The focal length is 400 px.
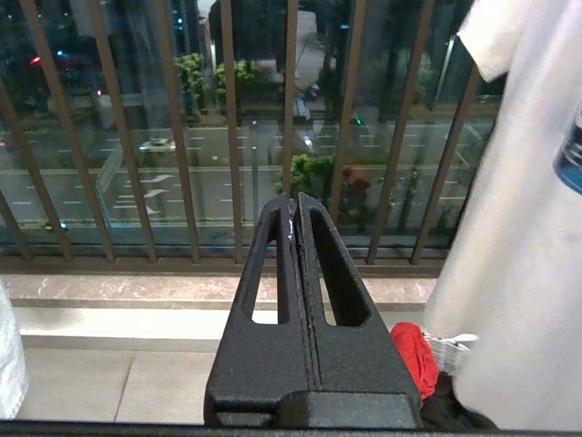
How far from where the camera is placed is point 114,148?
0.991 metres

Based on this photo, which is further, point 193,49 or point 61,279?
point 61,279

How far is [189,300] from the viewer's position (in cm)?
116.3

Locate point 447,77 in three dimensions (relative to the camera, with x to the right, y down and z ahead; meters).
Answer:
(0.344, -0.311, 0.911)

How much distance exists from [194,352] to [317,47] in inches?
40.42

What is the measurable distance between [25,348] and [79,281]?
384mm

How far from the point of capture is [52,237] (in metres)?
1.177

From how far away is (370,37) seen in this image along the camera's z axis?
33.41 inches

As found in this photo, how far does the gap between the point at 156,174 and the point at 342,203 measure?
1.695 ft

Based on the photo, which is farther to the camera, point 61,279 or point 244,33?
point 61,279

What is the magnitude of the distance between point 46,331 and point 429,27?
1.435 meters

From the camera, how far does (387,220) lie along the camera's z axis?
116.3 cm

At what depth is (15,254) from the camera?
1.213 meters

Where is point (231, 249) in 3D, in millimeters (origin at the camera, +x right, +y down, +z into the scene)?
(-182, 93, 1205)

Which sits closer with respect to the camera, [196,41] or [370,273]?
[196,41]

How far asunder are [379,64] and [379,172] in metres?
0.280

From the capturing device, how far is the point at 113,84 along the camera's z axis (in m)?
0.885

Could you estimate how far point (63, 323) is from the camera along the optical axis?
1.253 meters

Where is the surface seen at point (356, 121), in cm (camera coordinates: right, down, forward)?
(15.5, -23.2, 97.1)

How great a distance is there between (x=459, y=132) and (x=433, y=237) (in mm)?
342

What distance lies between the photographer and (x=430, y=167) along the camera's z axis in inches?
41.51
